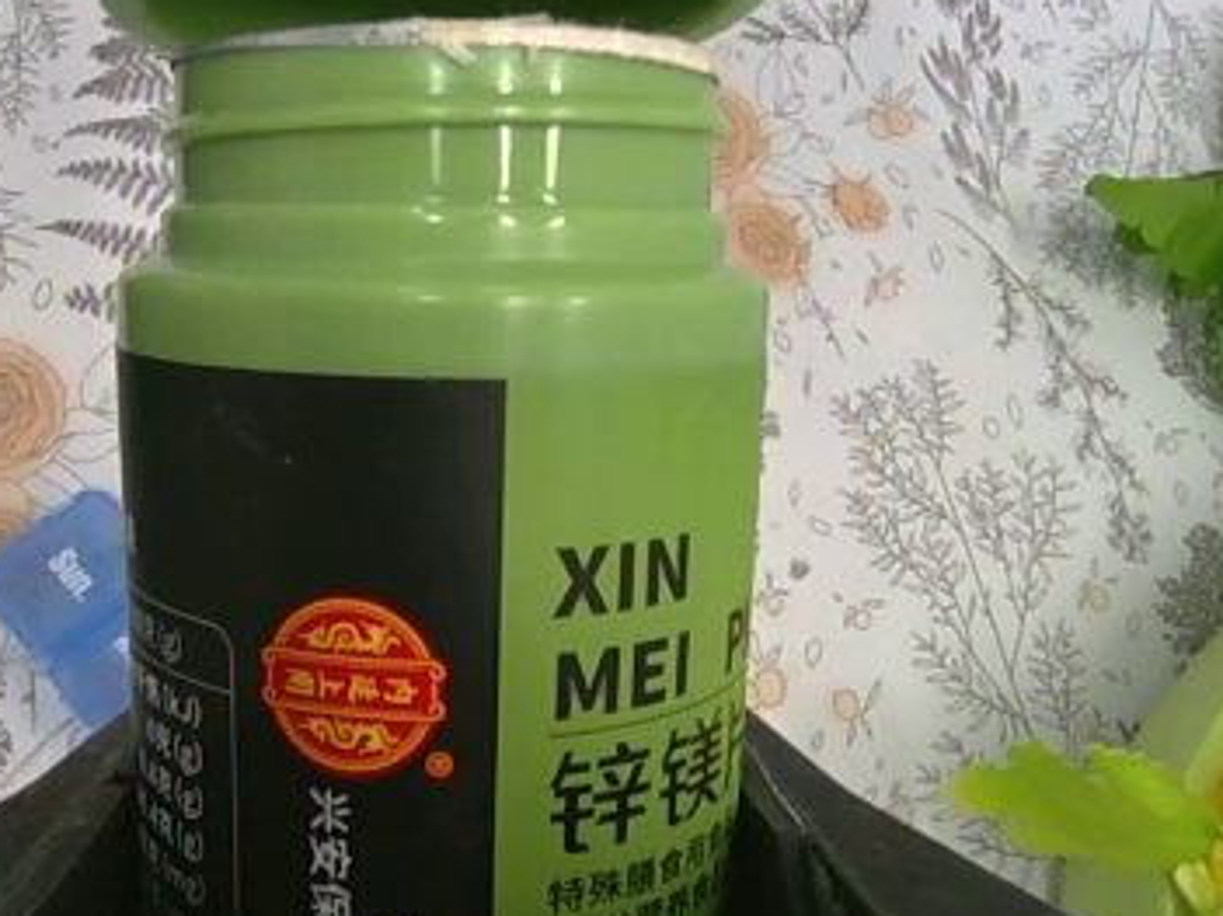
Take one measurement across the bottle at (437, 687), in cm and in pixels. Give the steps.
Real span ≈ 4.4 cm
Edge pixels: (137, 687), (743, 687)
Apparent span = 743 − 137 = 606 px
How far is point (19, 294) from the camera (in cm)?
37.1
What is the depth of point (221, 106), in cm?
8.8
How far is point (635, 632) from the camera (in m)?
0.09
